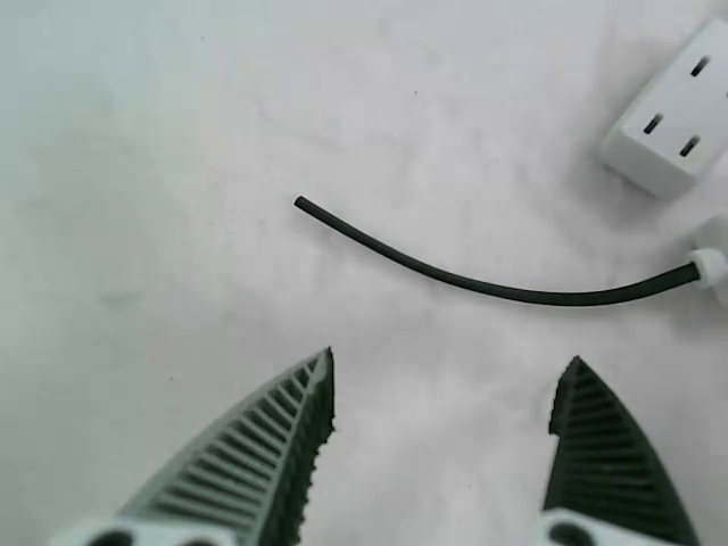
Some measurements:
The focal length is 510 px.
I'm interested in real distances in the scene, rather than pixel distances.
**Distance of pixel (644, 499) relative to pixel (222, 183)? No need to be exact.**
6 inches

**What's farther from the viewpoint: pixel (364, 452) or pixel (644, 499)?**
pixel (364, 452)

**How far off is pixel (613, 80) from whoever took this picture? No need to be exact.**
7 inches

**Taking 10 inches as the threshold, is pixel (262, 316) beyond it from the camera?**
no

